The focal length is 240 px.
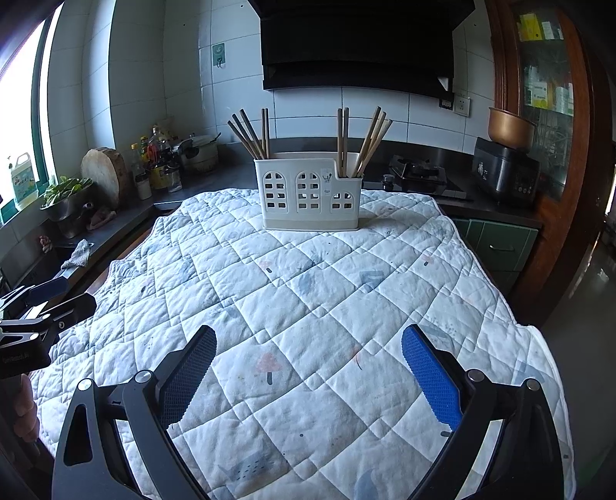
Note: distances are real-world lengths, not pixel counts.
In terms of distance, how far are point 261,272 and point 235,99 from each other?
107.2cm

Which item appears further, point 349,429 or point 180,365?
point 349,429

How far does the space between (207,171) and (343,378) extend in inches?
43.59

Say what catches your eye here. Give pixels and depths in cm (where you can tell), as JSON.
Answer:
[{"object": "quilt", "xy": [327, 308], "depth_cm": 29.6}, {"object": "black cooker", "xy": [504, 173]}, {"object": "wooden cabinet", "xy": [547, 77]}, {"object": "black hood", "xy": [358, 42]}, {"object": "copper pot", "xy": [510, 127]}, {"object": "stove", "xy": [420, 173], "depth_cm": 80.9}]

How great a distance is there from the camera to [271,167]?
392 mm

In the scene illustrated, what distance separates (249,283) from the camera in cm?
33.7

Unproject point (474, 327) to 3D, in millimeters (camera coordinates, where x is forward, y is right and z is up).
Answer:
(245, 218, -85)

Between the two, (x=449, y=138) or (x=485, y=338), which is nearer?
(x=485, y=338)

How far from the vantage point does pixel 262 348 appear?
9.70 inches

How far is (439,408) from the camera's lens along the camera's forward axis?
0.065m

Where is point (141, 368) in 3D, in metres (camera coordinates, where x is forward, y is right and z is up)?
(0.211, -0.197, -0.127)

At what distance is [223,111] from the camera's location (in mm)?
997

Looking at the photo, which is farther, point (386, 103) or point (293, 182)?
point (386, 103)

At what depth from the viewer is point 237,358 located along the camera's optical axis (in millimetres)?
234

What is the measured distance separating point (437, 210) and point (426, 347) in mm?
552

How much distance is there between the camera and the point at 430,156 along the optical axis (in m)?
0.990

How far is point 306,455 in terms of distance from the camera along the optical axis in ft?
0.493

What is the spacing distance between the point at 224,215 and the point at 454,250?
0.507 meters
